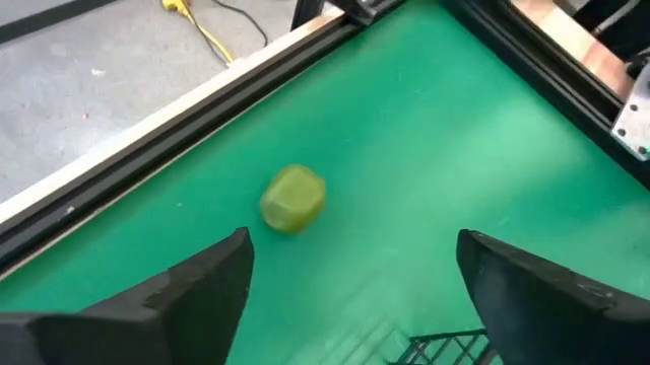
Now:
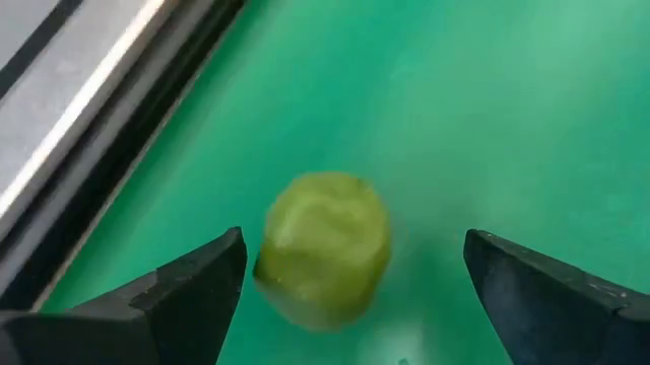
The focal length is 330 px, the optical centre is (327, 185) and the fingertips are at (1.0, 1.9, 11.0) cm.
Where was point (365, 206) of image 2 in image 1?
[313, 185]
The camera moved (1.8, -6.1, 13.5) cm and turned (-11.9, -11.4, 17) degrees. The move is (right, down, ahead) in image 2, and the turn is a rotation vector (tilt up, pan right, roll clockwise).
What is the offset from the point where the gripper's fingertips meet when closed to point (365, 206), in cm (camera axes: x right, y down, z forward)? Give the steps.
Match in image 1: (313, 185)
Lens distortion: small
Without the rotation = (313, 185) rotated by (11.9, 11.4, -17) degrees = (369, 110)
Parallax in y = 110 - 206 = -96 px
Pixels from centre = 110 - 185 = -75 px
Depth = (focal length * move down - pixels from centre * move ahead) / parallax = (330 * (-6.1) - (-75) * 13.5) / (-96) = (-2013 - (-1012.5)) / (-96) = -1000.5 / (-96) = 10.4 cm
Right of the camera = (x - centre x) * depth / focal length = (365 - 327) * 10.4 / 330 = 1.2 cm
Down from the camera = (y - centre y) * depth / focal length = (206 - 185) * 10.4 / 330 = 0.7 cm
Offset = (right, down, depth) - fingertips = (1.2, 0.7, 10.4) - (1.0, 1.9, 11.0) = (0.2, -1.2, -0.6) cm
Between the fingers? maybe
